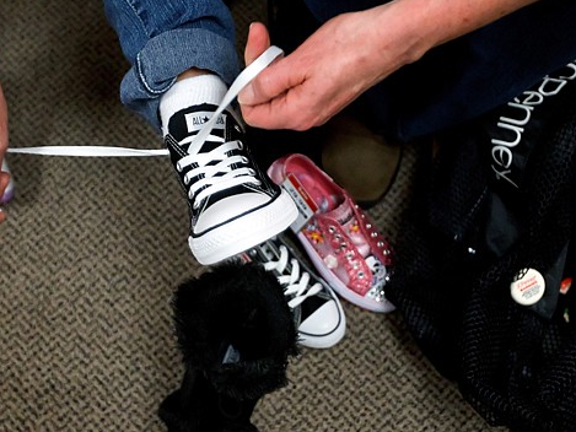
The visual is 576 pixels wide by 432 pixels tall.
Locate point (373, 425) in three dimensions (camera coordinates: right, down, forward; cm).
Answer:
(12, 30, 101)

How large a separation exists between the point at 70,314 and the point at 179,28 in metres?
0.49

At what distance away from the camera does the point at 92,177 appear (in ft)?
3.72

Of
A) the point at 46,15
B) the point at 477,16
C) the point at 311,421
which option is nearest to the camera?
the point at 477,16

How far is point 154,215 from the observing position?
1.11 metres

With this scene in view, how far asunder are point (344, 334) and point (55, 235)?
0.46 meters

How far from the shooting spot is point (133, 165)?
114 cm

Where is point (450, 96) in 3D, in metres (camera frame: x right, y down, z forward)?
(0.21, -0.15, 0.93)

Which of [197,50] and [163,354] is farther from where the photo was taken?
[163,354]

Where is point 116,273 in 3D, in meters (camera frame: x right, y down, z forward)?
(-0.26, 0.09, 1.09)

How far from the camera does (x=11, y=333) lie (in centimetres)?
107

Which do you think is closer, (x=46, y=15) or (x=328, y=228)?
(x=328, y=228)

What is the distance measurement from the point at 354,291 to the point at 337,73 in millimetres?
414

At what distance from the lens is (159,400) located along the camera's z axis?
3.36 ft

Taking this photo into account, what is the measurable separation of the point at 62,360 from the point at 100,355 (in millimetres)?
56

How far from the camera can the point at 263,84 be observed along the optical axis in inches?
28.7

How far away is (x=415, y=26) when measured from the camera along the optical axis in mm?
703

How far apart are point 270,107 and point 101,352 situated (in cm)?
50

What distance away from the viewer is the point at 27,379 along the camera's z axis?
105cm

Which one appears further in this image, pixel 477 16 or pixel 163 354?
pixel 163 354

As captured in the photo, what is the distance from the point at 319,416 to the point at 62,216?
496mm

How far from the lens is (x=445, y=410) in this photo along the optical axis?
1.01m

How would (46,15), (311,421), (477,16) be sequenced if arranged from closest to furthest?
(477,16), (311,421), (46,15)
